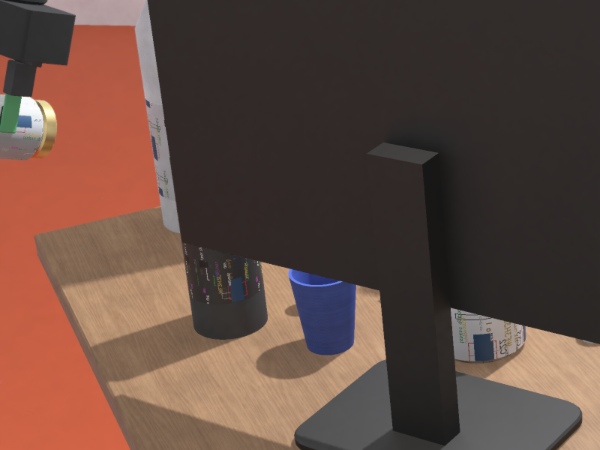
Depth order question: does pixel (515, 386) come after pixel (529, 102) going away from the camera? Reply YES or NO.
YES
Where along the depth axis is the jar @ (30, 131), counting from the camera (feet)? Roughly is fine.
About 6 ft
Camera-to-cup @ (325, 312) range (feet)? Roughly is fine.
About 6 ft
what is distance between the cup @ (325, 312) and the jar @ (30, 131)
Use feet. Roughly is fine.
About 1 ft
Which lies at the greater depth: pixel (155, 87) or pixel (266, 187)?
Pixel (155, 87)
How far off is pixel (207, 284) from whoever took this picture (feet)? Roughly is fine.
About 6 ft
